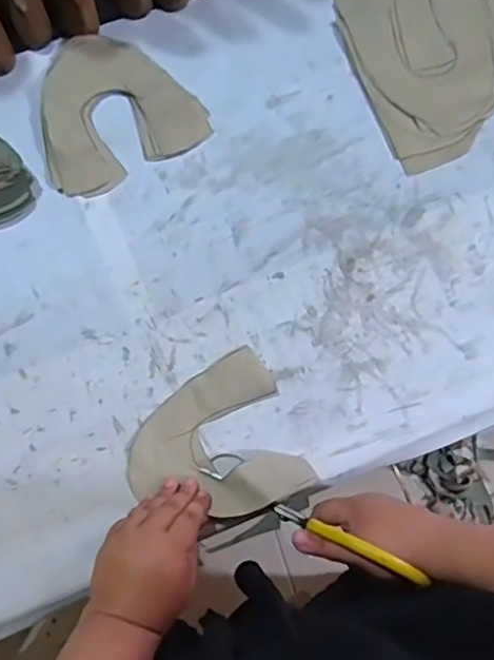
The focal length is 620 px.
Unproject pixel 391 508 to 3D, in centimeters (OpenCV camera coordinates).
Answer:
(12.0, 15.0, 51.6)

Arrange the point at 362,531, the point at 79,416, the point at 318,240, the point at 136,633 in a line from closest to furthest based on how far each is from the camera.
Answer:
the point at 136,633, the point at 362,531, the point at 79,416, the point at 318,240

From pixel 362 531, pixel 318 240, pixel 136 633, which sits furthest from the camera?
pixel 318 240

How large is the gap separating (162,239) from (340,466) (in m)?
0.29

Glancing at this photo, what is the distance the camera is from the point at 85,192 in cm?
66.8

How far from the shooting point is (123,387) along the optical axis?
59.9 centimetres

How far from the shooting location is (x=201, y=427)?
23.19 inches

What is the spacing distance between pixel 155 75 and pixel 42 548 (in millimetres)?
514

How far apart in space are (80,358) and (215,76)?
356mm

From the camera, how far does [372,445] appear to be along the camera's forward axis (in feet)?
1.93

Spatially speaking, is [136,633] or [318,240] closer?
[136,633]

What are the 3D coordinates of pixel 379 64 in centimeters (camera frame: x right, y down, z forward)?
(14.6, -29.2, 73.7)

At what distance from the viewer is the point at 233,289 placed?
0.64 meters

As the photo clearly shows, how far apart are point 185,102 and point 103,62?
4.00 inches

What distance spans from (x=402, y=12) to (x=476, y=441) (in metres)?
0.91

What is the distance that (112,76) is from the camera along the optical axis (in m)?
0.70

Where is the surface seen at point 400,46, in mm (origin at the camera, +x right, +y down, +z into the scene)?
(170, -313, 744)

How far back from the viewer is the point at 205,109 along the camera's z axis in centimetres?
71.0

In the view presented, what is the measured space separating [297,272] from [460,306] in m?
0.17

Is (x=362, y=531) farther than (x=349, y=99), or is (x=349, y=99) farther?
(x=349, y=99)

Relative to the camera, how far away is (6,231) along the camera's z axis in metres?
0.65

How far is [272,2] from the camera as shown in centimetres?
76.3
